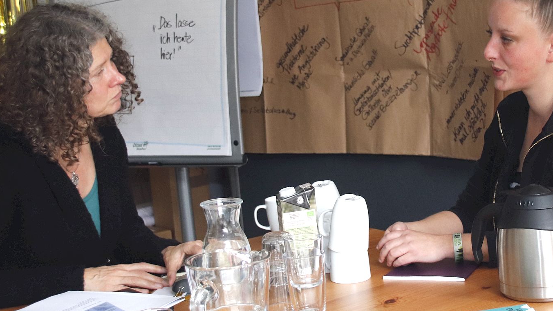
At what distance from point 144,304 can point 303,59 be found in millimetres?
1683

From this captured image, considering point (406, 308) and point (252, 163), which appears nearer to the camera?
point (406, 308)

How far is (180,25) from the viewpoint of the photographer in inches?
99.8

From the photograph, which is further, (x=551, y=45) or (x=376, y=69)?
(x=376, y=69)

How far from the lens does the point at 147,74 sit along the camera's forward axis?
2.62 meters

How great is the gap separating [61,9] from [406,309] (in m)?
1.24

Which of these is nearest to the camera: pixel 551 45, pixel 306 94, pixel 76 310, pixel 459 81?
pixel 76 310

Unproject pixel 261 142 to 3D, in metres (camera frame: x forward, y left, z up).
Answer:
(3.07, 0.07, 0.06)

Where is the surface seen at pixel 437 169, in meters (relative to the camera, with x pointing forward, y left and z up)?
(2.48, -0.59, -0.05)

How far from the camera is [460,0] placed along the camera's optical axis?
217 centimetres

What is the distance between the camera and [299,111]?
2857 mm

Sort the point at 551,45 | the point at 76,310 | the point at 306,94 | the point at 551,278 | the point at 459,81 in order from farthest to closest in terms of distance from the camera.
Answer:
the point at 306,94, the point at 459,81, the point at 551,45, the point at 76,310, the point at 551,278

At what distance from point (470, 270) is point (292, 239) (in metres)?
0.35

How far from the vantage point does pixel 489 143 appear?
6.18ft

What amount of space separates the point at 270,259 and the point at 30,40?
0.93 meters

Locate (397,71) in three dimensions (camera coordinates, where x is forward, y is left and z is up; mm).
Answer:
(2464, -437, 303)

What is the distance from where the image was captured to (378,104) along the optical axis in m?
2.55

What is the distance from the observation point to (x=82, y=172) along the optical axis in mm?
1858

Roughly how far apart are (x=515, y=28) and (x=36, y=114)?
47.4 inches

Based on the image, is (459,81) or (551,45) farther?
(459,81)

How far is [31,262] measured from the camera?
65.0 inches

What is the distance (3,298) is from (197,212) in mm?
1923

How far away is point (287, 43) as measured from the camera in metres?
2.83
